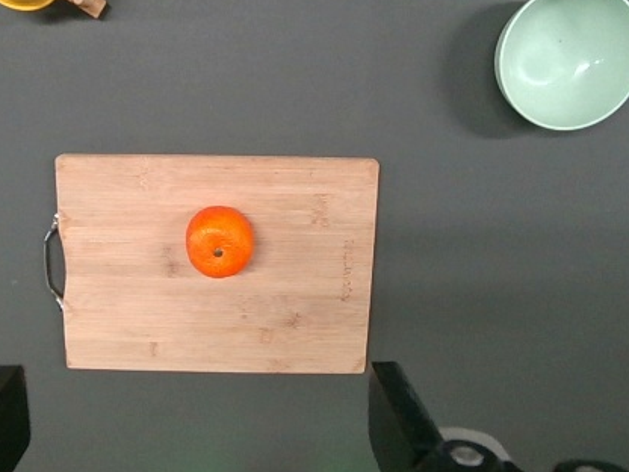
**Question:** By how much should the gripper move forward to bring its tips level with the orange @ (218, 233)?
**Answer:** It's 38.9 cm.

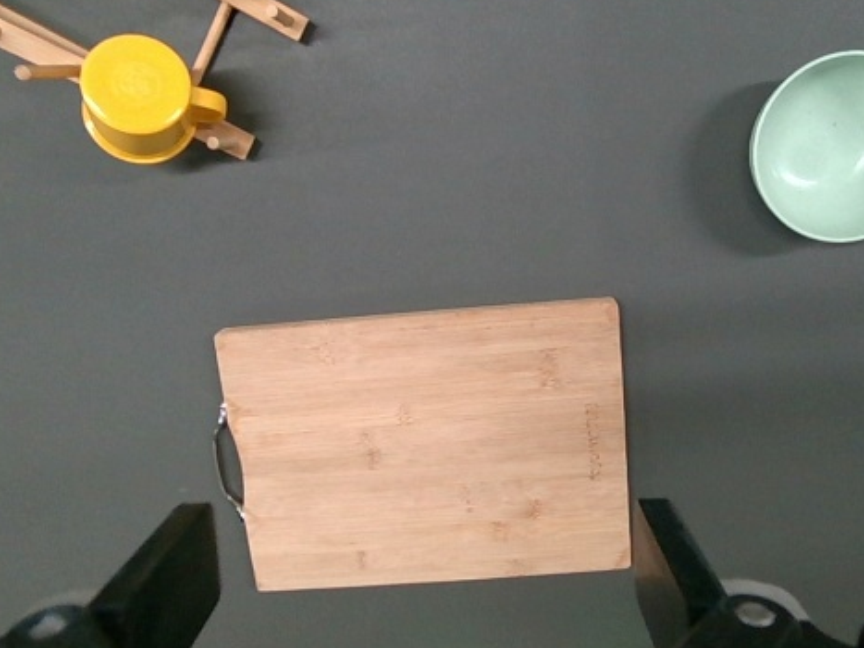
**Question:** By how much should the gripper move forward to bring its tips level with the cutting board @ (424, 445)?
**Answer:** It's 42.9 cm.

